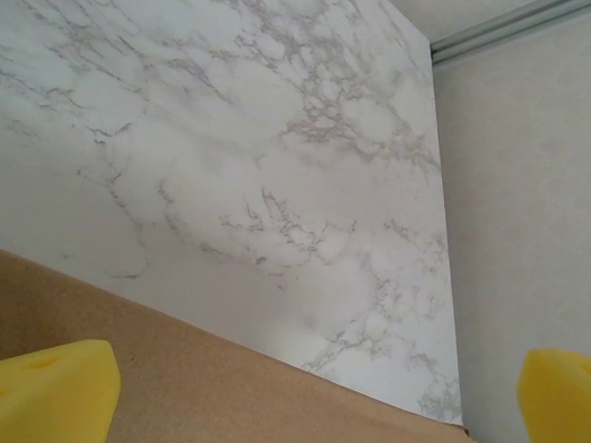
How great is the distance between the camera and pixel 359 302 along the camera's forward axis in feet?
1.58

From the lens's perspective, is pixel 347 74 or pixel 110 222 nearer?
pixel 110 222

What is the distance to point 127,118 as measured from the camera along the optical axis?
300mm

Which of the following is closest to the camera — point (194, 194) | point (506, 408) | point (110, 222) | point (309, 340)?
point (110, 222)

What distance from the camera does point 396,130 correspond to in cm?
60.7

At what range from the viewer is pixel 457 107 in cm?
78.3

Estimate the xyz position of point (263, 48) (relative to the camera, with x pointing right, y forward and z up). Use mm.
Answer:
(-29, 418, 162)

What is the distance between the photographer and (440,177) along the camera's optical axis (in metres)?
0.71

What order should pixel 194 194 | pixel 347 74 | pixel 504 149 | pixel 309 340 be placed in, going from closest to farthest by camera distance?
pixel 194 194
pixel 309 340
pixel 347 74
pixel 504 149

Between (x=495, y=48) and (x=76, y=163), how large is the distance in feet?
2.38

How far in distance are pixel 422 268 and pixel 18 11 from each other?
52.1cm

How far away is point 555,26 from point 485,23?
0.355 feet

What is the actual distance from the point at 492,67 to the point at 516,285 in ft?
1.23

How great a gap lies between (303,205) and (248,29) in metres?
0.17

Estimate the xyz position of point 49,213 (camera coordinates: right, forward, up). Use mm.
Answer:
(-139, 255, 5)

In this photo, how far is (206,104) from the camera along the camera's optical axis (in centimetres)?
35.5

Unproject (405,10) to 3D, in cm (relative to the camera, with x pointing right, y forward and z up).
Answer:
(17.1, 68.5, 32.9)

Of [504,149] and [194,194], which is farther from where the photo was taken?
[504,149]

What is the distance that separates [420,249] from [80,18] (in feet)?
1.59

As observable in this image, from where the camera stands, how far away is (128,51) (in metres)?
0.31

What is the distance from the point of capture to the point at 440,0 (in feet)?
2.24

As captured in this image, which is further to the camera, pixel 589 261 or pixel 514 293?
pixel 514 293

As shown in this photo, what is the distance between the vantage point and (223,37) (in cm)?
37.9
